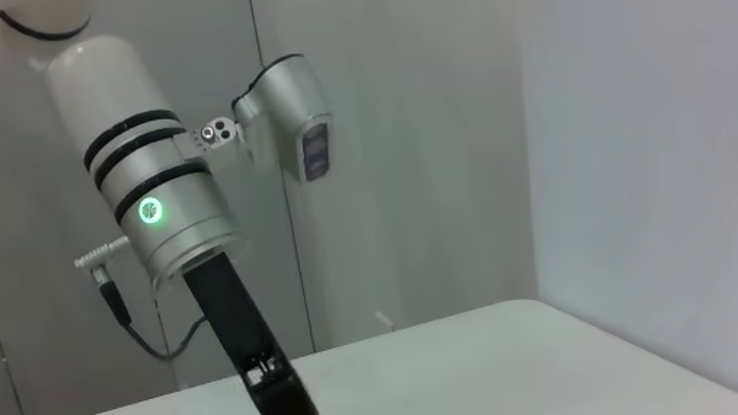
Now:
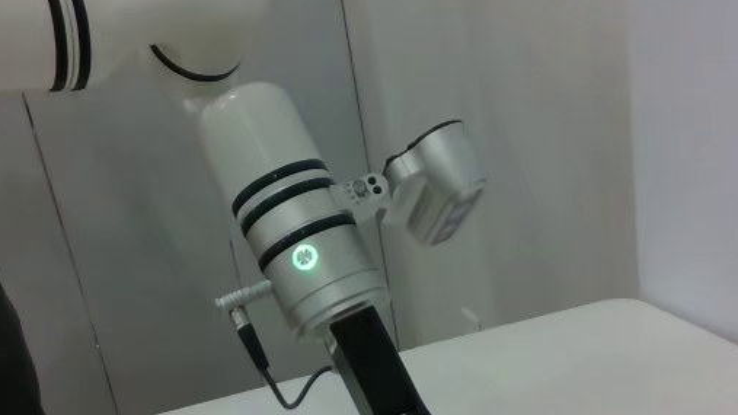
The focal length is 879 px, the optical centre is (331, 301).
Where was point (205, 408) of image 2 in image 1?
[109, 414]
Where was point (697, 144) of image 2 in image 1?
[584, 148]
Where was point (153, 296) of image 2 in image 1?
[62, 305]
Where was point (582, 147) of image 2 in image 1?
[484, 153]
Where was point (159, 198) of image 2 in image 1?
[67, 206]
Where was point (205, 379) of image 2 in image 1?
[119, 389]
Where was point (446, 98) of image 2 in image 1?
[354, 105]
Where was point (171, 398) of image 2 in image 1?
[82, 410]
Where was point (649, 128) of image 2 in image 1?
[541, 133]
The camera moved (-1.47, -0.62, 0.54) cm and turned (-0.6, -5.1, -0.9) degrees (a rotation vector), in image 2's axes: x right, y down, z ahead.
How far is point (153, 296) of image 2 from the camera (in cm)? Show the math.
In image 1: (62, 305)
Lens distortion: small
Without the rotation = (62, 305) rotated by (0.6, 5.1, 0.9) degrees = (146, 292)
Shift in x = 146 − 153 = -7 px, too small to triangulate
Estimated depth ≈ 195.0 cm
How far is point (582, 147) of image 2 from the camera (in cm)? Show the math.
In image 1: (484, 153)
Lens distortion: small
Without the rotation = (484, 153) rotated by (0.6, 5.1, 0.9) degrees = (569, 144)
Shift in x = 569 − 582 = -13 px
Pixels from centre = 569 − 331 = 238 px
Depth = (focal length × move right − pixels from centre × move ahead) / shift = (879 × (-1.47) − 238 × 0.54) / (-13) = (-1292.13 − 128.52) / (-13) = -1420.65 / (-13) = 109.3 cm
